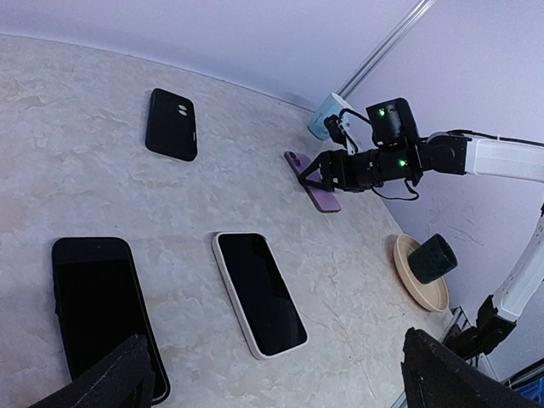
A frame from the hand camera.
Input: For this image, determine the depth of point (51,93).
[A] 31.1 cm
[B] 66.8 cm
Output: A
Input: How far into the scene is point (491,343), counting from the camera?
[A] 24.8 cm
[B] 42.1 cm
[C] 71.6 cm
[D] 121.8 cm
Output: B
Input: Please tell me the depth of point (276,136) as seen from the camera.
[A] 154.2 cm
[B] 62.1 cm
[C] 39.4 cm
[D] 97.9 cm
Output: B
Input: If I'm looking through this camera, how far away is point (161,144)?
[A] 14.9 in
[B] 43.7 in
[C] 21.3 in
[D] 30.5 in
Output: A
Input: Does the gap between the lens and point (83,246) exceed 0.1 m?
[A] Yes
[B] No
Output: A
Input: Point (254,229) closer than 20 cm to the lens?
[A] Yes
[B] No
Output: B
